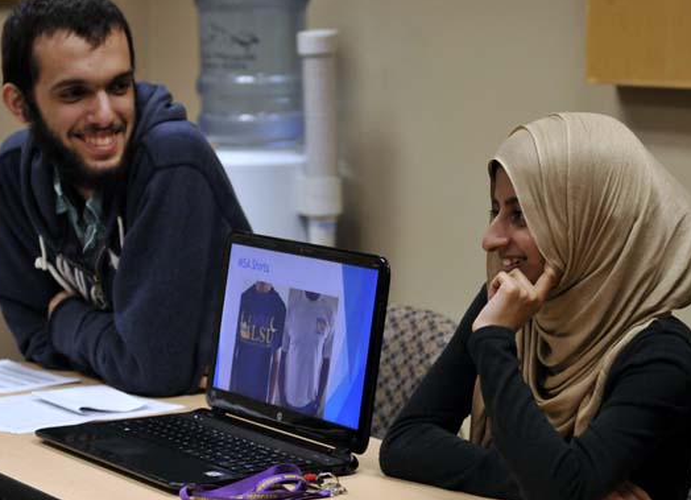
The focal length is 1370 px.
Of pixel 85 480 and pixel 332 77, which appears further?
pixel 332 77

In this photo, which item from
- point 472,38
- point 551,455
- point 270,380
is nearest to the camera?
point 551,455

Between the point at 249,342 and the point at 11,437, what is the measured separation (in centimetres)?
41

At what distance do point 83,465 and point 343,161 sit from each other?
1.78 m

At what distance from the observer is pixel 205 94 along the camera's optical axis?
4.01 meters

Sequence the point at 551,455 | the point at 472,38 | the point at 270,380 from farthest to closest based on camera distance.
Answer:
1. the point at 472,38
2. the point at 270,380
3. the point at 551,455

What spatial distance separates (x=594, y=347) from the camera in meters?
1.89

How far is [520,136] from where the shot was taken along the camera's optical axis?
6.38 feet

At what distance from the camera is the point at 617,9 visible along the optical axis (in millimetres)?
2792

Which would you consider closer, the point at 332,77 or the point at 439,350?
the point at 439,350

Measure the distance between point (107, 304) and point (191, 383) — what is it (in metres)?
0.26

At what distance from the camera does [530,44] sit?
310 cm

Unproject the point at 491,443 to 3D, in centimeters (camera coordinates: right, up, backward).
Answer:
(22, -29, -208)

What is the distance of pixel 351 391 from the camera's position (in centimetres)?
206

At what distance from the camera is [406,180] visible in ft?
11.4

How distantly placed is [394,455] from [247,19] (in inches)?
82.2

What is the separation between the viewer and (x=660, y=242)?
184 cm

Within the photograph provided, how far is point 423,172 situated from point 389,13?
0.42 metres

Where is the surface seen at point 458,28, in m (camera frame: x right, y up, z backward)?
(0.27, 0.53, -3.29)

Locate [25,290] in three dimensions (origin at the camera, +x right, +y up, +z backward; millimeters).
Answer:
(-662, -85, -2845)

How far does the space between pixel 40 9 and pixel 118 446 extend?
929 millimetres

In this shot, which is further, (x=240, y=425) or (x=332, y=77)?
(x=332, y=77)

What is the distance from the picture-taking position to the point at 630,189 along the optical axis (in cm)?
185
